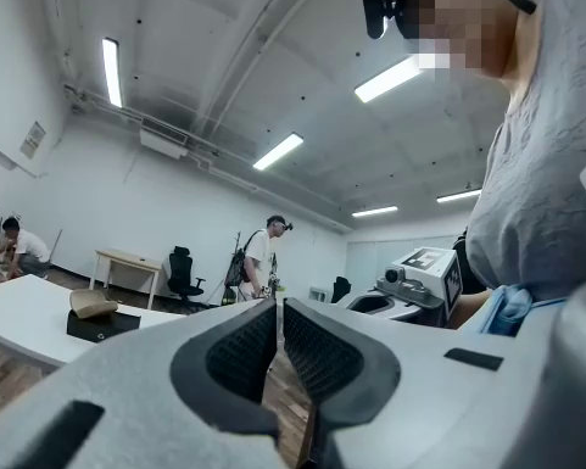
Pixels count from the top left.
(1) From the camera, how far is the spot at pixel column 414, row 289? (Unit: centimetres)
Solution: 20.4
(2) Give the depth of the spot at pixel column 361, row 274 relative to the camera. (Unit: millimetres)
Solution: 5831
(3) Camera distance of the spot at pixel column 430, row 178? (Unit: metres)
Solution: 4.117
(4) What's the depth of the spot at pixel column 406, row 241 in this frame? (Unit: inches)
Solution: 198.9
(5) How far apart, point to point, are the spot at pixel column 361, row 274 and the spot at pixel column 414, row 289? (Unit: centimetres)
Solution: 611.7
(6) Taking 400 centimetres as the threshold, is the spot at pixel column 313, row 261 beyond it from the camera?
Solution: Yes.
